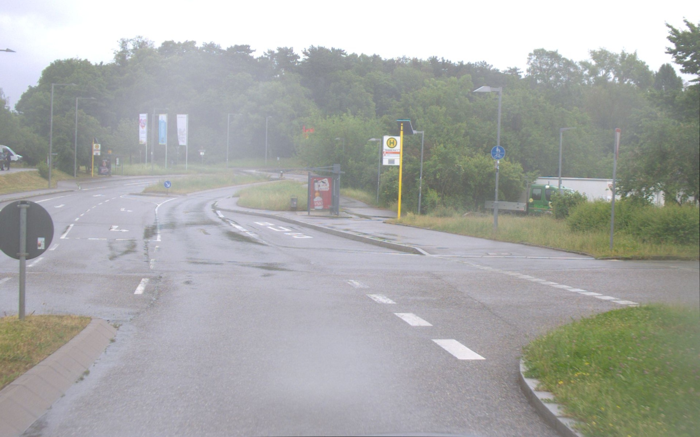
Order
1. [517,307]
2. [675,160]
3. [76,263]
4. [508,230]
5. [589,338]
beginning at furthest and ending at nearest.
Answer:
[508,230] > [675,160] > [76,263] > [517,307] > [589,338]

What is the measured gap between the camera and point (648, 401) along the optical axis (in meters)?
7.90

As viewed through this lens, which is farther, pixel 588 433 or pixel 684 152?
pixel 684 152

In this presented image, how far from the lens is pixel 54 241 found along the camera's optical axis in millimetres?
12681

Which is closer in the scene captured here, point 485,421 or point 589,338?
point 485,421

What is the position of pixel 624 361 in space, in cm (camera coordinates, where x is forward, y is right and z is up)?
(955, 211, -112)

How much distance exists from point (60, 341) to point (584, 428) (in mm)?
5483

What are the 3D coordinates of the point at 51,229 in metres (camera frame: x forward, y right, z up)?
(12.65, -3.00, -0.16)

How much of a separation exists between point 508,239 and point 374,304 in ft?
62.9

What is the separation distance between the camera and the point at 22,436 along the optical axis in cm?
767

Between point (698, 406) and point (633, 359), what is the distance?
2.25 m

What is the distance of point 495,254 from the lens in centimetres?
2979

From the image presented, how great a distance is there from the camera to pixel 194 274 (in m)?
22.8

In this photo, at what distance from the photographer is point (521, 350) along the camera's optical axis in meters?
12.2

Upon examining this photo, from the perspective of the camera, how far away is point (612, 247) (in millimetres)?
29668

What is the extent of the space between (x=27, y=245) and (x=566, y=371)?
5.87 metres

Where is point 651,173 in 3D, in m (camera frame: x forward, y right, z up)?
(32.68, 7.94, 1.06)

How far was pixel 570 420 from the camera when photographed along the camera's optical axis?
25.6ft

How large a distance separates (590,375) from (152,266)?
54.6 feet

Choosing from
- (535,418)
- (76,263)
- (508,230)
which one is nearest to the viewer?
(535,418)

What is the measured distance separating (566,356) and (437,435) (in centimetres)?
255

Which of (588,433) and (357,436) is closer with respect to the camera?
(588,433)

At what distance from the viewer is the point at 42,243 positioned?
41.5 feet
